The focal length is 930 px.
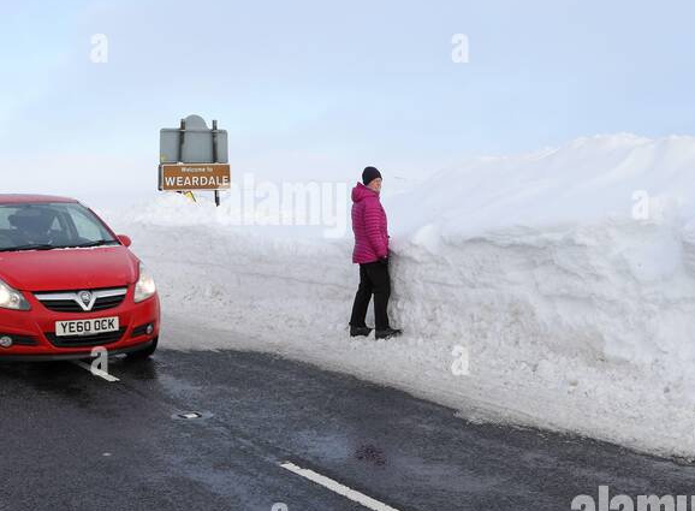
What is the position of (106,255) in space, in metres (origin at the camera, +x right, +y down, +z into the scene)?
(-2.70, 0.00, 10.20)

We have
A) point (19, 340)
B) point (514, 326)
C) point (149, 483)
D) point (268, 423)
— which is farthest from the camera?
point (514, 326)

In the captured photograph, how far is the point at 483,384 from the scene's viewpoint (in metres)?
9.76

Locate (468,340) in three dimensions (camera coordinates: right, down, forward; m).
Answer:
(1.49, 1.07, 11.63)

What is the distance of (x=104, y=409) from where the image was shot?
27.2 feet

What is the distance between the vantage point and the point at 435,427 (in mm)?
7883

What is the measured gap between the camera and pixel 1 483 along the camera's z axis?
612cm

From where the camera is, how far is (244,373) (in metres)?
10.0

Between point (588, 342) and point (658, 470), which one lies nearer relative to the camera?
point (658, 470)

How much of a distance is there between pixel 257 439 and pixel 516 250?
516cm

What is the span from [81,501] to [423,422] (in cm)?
326

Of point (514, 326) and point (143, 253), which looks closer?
point (514, 326)

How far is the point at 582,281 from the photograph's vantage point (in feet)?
34.8

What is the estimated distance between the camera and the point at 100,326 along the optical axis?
955 cm

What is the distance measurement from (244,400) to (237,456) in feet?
6.08

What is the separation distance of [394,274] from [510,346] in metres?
2.30

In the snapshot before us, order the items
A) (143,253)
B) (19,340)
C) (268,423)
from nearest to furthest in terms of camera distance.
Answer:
(268,423) → (19,340) → (143,253)

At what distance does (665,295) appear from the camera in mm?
9926

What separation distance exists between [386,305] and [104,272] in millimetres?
4201

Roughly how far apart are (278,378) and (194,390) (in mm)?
1065

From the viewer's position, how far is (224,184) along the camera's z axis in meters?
27.6

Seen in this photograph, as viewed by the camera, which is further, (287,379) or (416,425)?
(287,379)

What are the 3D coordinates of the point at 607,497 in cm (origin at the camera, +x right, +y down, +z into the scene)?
(167, 157, 611)
